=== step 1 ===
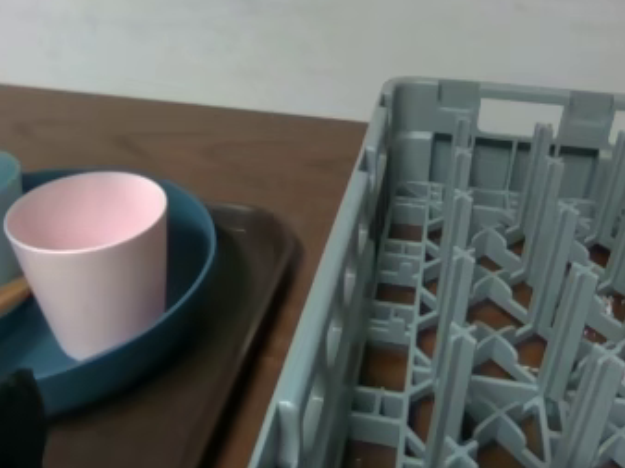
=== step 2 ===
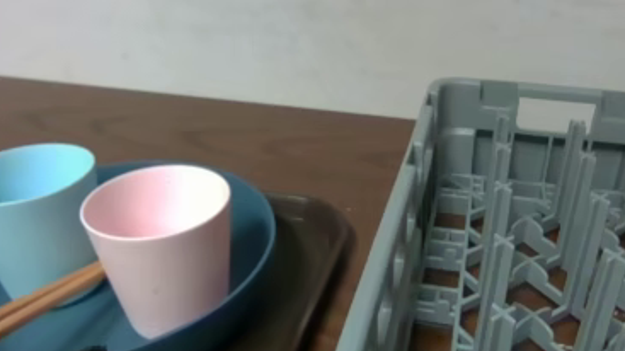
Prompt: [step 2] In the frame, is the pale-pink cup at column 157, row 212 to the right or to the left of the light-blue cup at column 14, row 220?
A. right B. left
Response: A.

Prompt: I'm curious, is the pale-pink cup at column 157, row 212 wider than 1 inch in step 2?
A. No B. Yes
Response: B.

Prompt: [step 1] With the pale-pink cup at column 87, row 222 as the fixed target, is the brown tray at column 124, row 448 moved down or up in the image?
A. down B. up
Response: B.

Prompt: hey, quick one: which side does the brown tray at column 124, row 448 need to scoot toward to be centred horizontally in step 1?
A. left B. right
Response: B.

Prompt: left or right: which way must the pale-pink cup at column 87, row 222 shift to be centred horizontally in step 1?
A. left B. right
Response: B.

